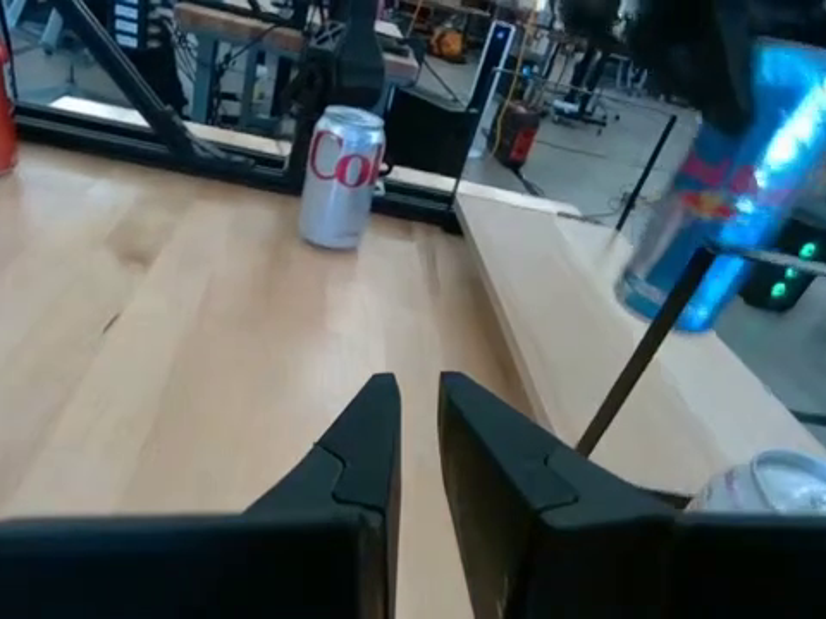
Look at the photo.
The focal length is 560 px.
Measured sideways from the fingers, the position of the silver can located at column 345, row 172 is 0.9 in left.
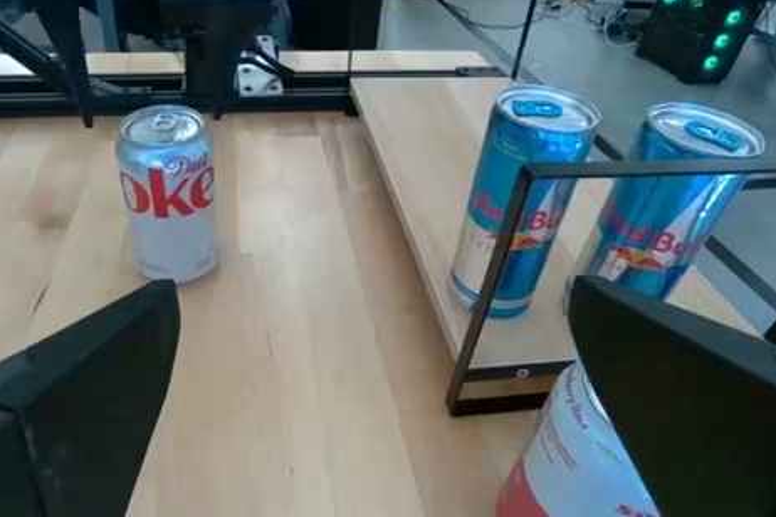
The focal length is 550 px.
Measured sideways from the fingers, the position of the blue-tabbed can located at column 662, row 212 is 6.2 in right.
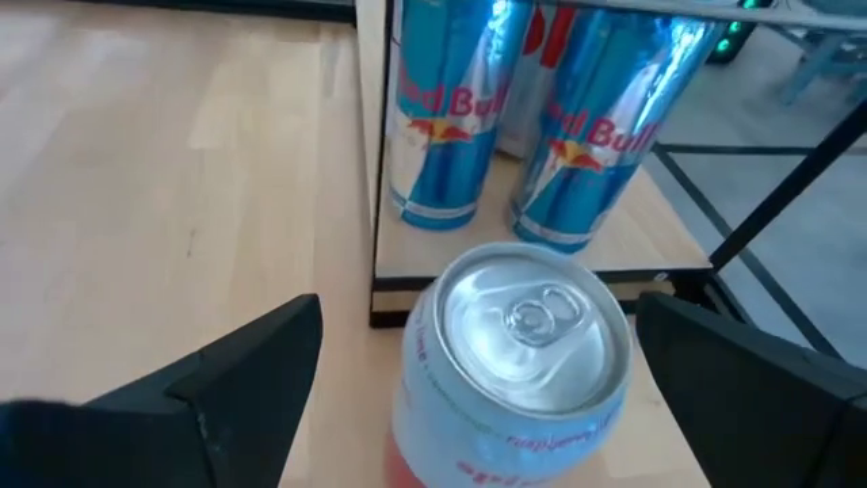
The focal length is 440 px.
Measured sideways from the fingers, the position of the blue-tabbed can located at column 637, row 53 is 2.4 in right.
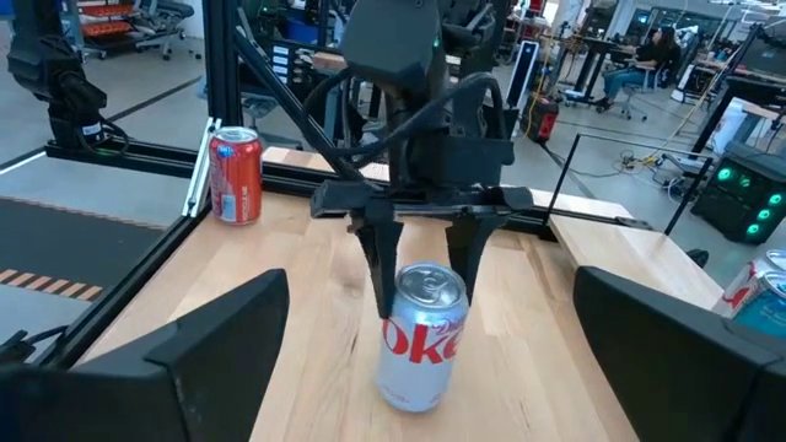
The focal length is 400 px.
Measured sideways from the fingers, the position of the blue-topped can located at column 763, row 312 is 9.9 in right.
